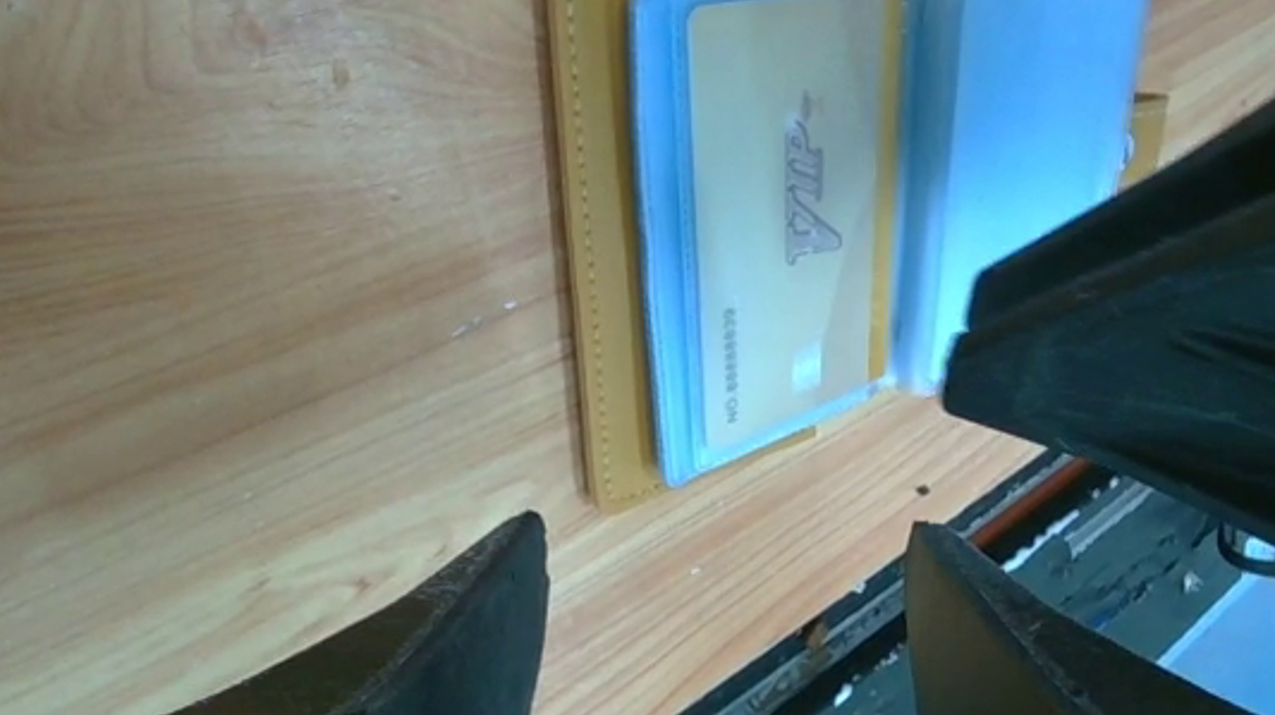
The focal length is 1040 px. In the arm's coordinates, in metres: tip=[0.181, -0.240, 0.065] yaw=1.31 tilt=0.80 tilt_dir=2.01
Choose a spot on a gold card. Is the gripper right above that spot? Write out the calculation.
Gold card: at (795, 51)
Going straight down, the gripper lands at: (528, 411)
Error right in the picture ≈ 0.053 m
Error up in the picture ≈ 0.062 m
Picture right, in the arm's axes = (cos(yaw), sin(yaw)) = (cos(1.31), sin(1.31)) = (0.258, 0.966)
Picture up, in the arm's axes = (-sin(yaw), cos(yaw)) = (-0.966, 0.258)
Move = error right · picture right + error up · picture up = 0.053 · (0.258, 0.966) + 0.062 · (-0.966, 0.258) = (-0.046, 0.067) m
New position = tip + move = (0.181, -0.240) + (-0.046, 0.067) = (0.135, -0.173) m
Distance to move = √((-0.046)² + 0.067²) = 0.081 m
Lined up (within 0.02 m)? 0.081 ≥ 0.02, so no
